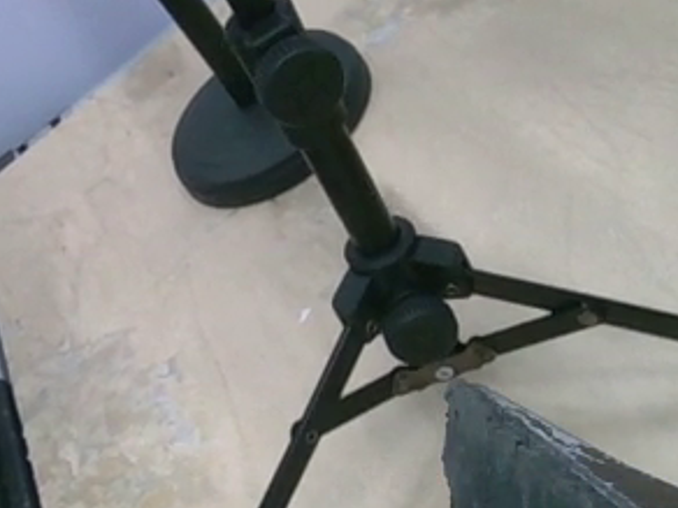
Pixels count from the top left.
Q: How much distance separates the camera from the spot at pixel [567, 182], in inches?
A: about 15.8 in
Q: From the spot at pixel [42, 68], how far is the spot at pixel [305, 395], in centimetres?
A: about 39.8 cm
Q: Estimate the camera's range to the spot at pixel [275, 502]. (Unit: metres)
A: about 0.335 m
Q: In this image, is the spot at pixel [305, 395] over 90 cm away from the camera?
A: no
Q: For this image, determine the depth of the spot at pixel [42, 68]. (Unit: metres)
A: about 0.689 m
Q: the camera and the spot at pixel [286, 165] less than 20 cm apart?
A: no
